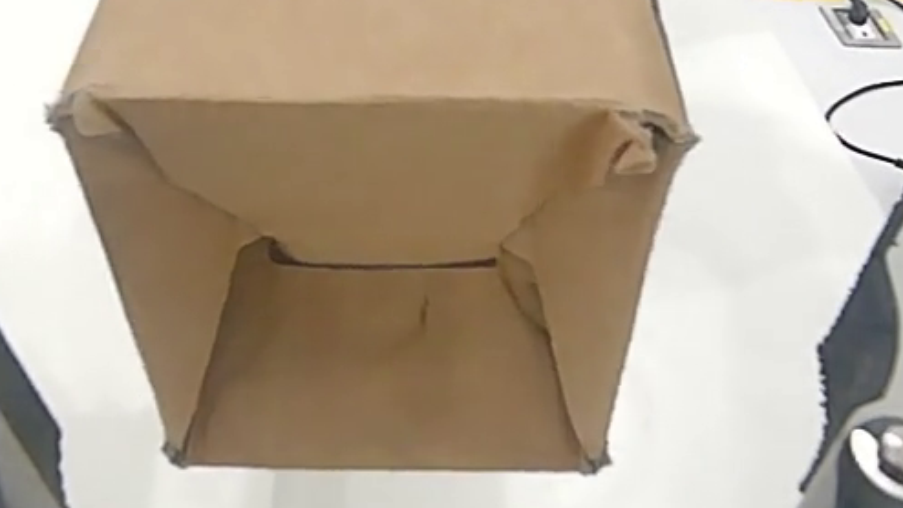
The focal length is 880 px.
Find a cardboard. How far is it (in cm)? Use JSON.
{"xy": [371, 174], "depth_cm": 11.9}
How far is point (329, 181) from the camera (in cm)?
12.0
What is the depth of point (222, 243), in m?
0.134
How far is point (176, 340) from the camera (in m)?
0.139
